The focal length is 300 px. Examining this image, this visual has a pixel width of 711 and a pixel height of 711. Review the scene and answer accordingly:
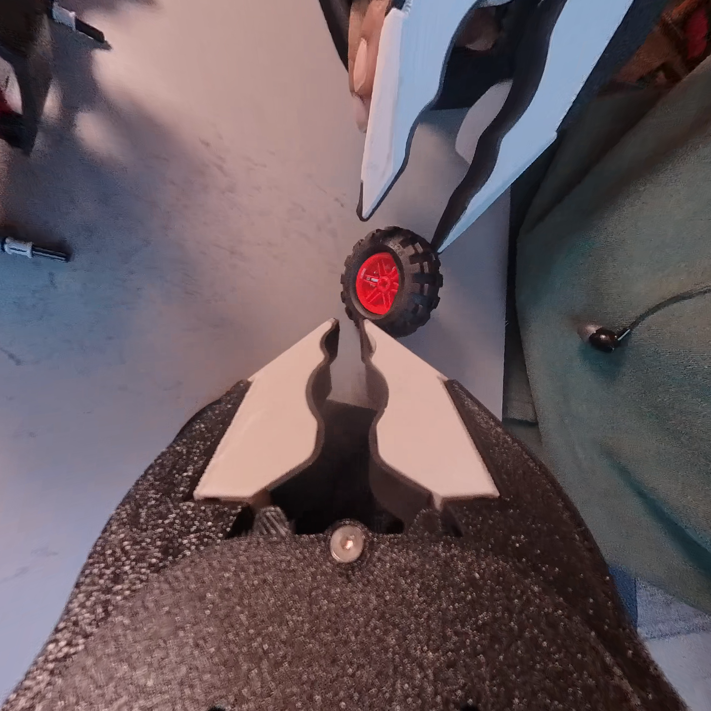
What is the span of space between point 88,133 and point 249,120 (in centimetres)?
8.0

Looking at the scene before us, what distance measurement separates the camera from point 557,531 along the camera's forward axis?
0.190ft

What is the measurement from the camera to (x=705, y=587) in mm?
173

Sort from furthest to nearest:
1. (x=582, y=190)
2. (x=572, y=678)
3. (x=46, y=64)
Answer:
(x=582, y=190) > (x=46, y=64) > (x=572, y=678)

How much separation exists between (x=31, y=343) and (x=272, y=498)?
0.15 meters

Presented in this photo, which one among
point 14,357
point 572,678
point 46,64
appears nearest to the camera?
point 572,678

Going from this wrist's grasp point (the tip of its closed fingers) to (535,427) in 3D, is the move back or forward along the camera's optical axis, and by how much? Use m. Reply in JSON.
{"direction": "forward", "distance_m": 0.054}

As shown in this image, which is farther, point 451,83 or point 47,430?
point 451,83

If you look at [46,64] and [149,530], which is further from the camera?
[46,64]

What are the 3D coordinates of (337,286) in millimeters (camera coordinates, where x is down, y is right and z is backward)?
(-41, -11, -179)

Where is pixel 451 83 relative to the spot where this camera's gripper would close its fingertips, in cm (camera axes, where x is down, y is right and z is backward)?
(-16.5, 6.3, -4.4)

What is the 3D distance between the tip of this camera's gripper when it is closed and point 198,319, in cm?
8.2

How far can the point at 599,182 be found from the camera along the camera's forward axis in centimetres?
17.3

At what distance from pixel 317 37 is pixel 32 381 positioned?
0.828ft

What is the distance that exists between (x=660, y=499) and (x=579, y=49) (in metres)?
0.21

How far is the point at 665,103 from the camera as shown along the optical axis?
0.16 meters

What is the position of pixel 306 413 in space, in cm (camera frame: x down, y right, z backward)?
(1.6, -1.4, -8.4)

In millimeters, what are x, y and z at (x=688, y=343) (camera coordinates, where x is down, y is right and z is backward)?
(-5, 151, -135)

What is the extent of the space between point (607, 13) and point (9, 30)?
17.9 cm

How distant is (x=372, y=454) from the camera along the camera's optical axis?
7.4cm

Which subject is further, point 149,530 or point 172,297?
point 172,297

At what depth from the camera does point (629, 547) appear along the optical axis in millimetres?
189

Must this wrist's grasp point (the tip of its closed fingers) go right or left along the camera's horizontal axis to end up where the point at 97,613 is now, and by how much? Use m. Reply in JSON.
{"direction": "left", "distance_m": 0.041}

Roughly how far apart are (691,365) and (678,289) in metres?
0.04

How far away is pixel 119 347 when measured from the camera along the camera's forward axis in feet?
0.47

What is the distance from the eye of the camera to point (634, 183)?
0.16m

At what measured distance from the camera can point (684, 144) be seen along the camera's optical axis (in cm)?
14.3
